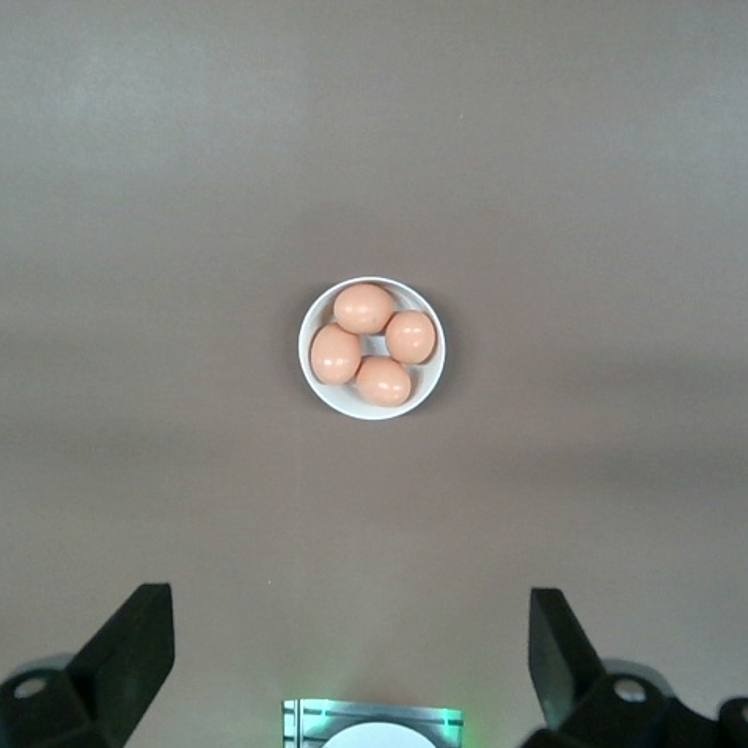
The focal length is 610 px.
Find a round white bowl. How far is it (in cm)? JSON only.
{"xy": [341, 399], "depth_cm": 51.4}
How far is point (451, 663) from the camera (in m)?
0.636
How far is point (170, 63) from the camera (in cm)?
48.4
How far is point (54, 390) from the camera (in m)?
0.569
